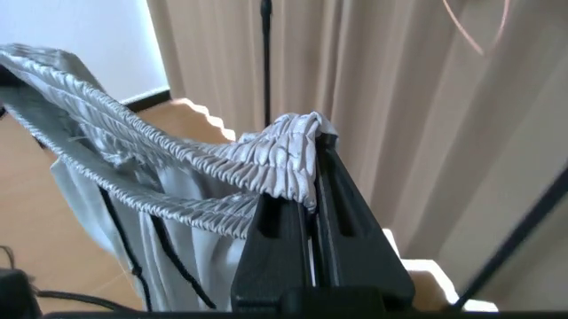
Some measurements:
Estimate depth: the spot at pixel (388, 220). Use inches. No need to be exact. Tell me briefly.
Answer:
I'd say 39 in.
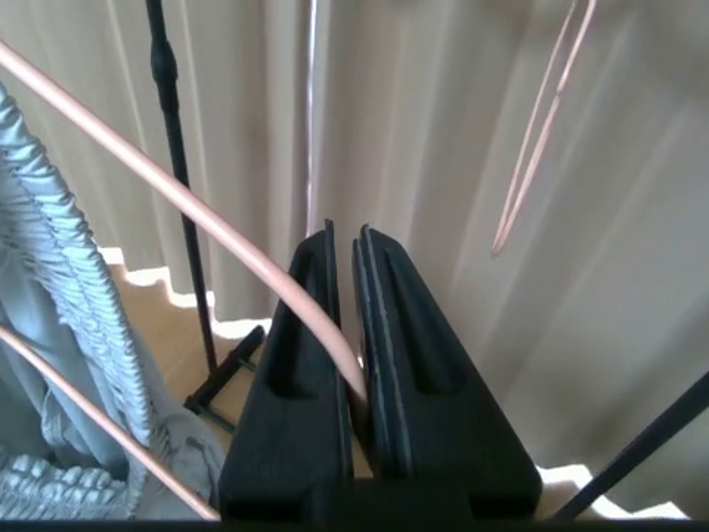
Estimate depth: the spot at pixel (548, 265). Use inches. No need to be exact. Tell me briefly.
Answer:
I'd say 29 in.
